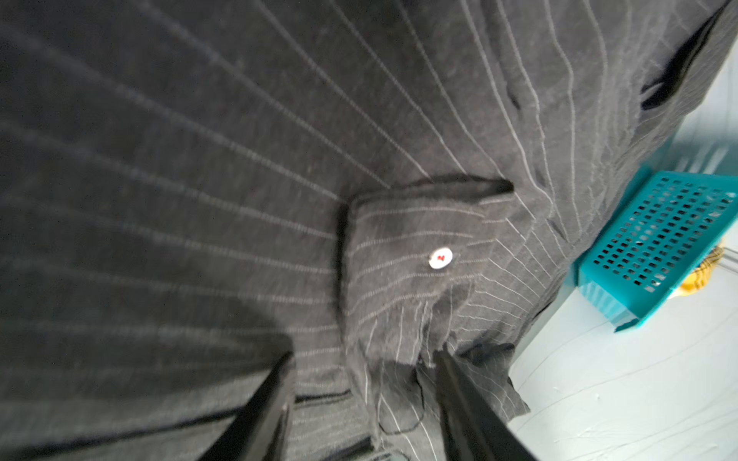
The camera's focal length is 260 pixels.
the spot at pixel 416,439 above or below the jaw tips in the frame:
below
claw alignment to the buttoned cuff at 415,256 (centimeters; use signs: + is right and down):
[2.3, -2.7]
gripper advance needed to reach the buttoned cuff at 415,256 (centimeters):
3.2
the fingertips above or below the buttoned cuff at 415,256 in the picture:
below
